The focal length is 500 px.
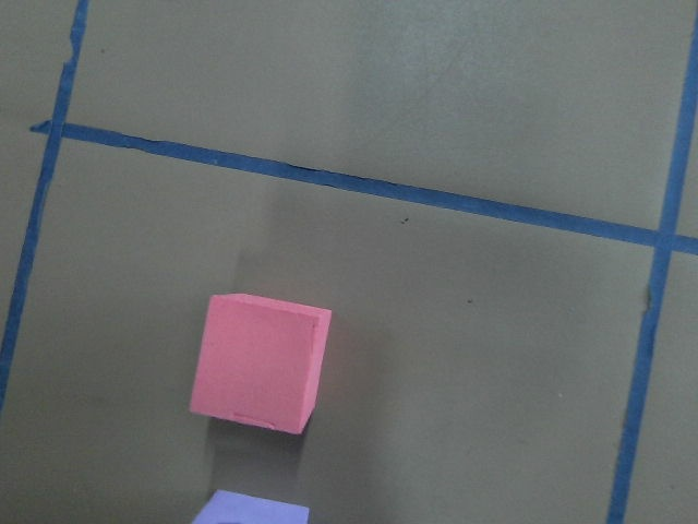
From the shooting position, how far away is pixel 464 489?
0.31 metres

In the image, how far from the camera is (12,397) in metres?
0.33

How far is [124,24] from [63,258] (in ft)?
0.53

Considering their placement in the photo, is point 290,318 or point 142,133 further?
point 142,133

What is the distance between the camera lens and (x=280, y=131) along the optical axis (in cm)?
32.9

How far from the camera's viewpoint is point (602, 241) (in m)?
0.31

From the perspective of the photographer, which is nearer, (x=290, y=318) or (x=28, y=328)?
(x=290, y=318)

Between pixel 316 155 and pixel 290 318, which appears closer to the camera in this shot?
pixel 290 318

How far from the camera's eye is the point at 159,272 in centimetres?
33.0

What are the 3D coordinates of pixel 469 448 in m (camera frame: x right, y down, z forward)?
(0.074, 0.116, 0.312)

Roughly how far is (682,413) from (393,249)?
20.1cm

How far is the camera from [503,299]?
12.38 inches

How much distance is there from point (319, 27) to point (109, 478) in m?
0.32

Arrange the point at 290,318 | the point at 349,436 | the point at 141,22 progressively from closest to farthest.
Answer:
the point at 290,318 < the point at 349,436 < the point at 141,22

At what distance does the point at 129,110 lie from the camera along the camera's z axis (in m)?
0.34

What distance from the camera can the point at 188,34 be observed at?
0.34 m

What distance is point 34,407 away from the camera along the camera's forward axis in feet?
1.08

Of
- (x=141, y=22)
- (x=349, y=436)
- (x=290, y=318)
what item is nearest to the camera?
(x=290, y=318)

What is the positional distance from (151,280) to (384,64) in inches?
8.12

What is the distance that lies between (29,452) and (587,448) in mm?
355

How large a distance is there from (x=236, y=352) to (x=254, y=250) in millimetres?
83

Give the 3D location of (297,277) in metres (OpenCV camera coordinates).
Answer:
(-0.034, 0.011, 0.324)

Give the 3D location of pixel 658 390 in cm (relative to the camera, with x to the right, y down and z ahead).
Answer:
(18.7, 7.9, 30.6)
